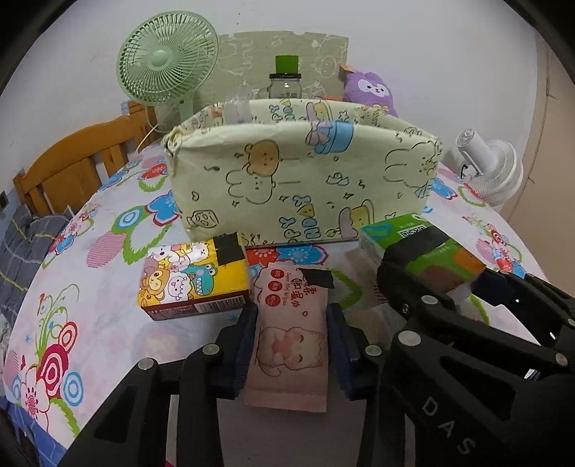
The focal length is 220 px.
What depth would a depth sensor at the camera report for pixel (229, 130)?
About 4.0 inches.
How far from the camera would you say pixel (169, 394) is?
About 2.4 inches.
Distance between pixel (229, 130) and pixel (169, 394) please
About 5.0 inches.
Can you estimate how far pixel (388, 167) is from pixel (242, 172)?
About 3.8 inches.
